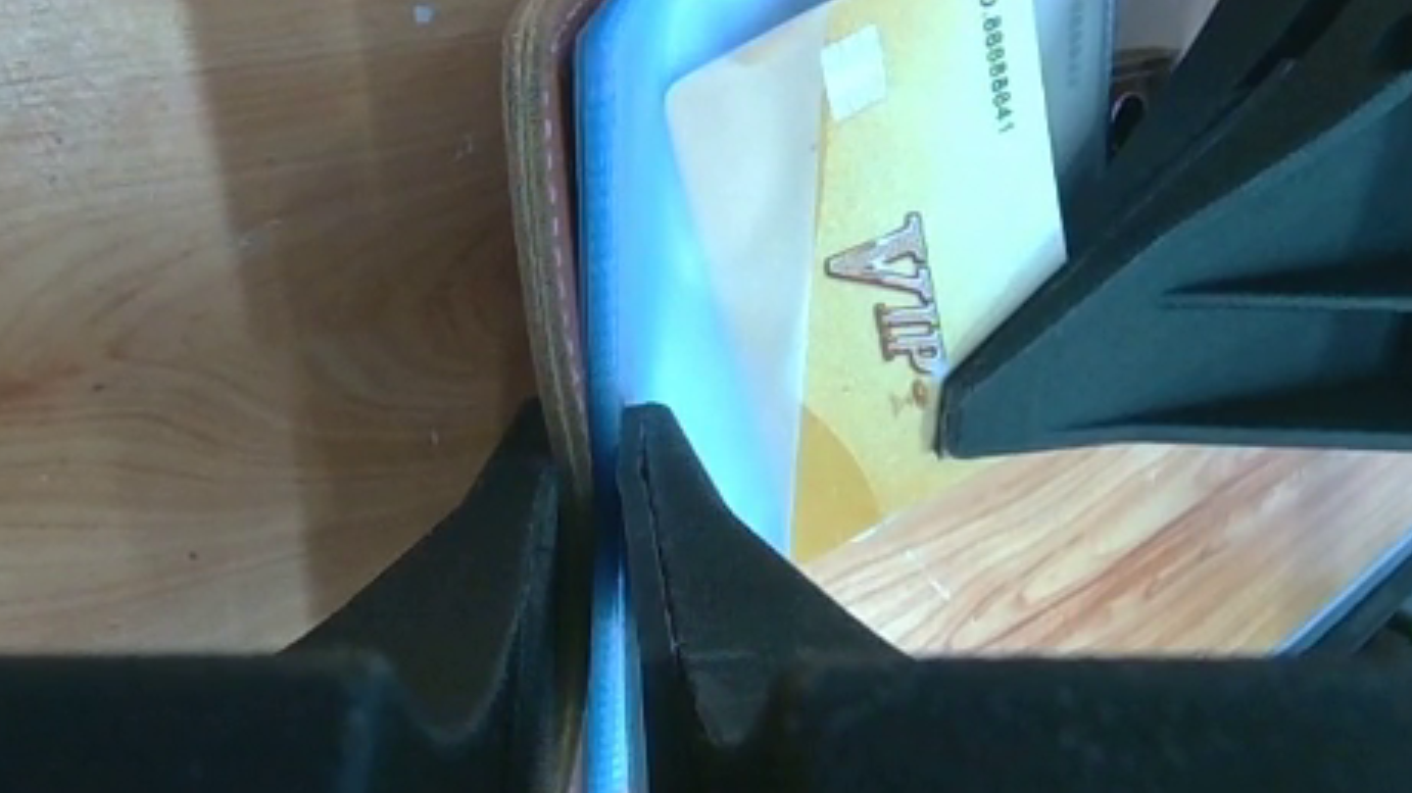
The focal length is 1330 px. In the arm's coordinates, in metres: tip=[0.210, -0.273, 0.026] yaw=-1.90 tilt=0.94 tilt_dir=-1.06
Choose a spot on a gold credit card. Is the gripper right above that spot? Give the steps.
Gold credit card: at (880, 93)
Spot straight below the gripper: (503, 390)
Error right in the picture ~ 0.049 m
Error up in the picture ~ 0.036 m
Picture right, in the arm's axes = (cos(yaw), sin(yaw)) = (cos(-1.90), sin(-1.90)) = (-0.323, -0.946)
Picture up, in the arm's axes = (-sin(yaw), cos(yaw)) = (0.946, -0.323)
Move = error right * picture right + error up * picture up = 0.049 * (-0.323, -0.946) + 0.036 * (0.946, -0.323) = (0.018, -0.058) m
Target = tip + move = (0.210, -0.273) + (0.018, -0.058) = (0.228, -0.331) m
Length of the move = sqrt(0.018**2 + (-0.058)**2) = 0.061 m
Lined up (within 0.02 m)? 0.061 >= 0.02, so no
